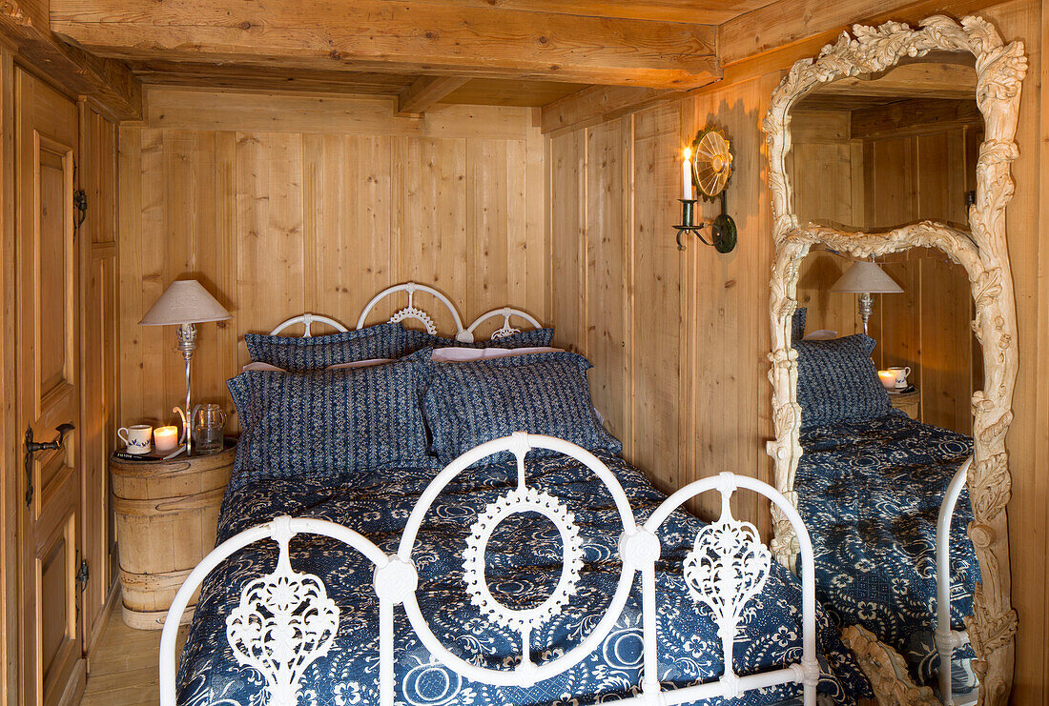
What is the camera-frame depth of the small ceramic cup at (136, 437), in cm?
325.6
